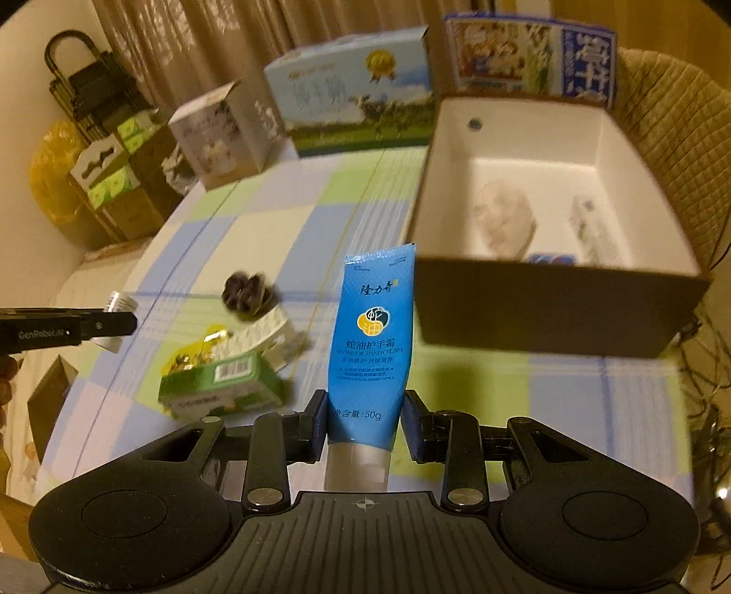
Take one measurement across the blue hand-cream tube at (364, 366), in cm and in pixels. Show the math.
Real span ≈ 3.2 cm
Endpoints: (328, 362), (409, 372)
Apparent span = √((409 - 328)² + (372 - 362)²) = 82 px
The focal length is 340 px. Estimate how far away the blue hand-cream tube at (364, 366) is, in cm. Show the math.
Depth = focal length × real span / apparent span = 340 × 3.2 / 82 = 13.3 cm
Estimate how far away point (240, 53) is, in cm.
115.3
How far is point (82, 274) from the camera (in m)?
1.213
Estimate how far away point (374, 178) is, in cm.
50.4
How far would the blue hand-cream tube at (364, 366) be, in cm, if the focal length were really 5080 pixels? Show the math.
Depth = focal length × real span / apparent span = 5080 × 3.2 / 82 = 198.2 cm
